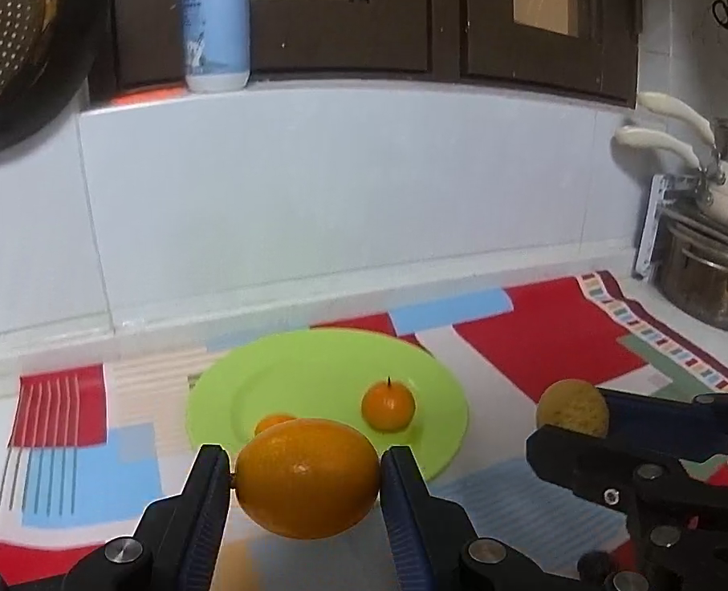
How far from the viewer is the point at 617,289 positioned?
24.57 inches

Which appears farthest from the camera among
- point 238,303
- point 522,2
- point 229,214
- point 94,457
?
point 522,2

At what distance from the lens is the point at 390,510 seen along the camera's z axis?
10.4cm

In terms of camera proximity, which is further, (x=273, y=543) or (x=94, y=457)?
(x=94, y=457)

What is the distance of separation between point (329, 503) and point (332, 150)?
1.275ft

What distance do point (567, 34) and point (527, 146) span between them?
8.92 inches

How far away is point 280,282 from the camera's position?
48.0cm

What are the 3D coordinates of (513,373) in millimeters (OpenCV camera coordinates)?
(144, 72, 453)

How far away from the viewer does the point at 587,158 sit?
23.04 inches

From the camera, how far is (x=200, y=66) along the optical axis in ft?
1.237

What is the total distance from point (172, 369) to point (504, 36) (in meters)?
0.541

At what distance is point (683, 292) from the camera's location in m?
0.592

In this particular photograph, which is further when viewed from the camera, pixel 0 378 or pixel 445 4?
pixel 445 4

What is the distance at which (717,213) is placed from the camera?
0.543 m

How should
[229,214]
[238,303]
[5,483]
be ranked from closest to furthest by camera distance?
[5,483] → [229,214] → [238,303]

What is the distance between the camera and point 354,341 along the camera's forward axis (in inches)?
18.28

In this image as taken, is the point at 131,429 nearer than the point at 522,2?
Yes

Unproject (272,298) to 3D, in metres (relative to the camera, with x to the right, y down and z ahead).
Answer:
(-0.090, 0.003, 0.481)

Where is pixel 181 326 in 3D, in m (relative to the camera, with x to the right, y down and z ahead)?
(-0.170, 0.028, 0.439)

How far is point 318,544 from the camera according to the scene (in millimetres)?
274

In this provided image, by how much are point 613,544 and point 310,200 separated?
38.5 centimetres

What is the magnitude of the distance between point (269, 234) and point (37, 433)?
276 mm

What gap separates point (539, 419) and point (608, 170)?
577 millimetres
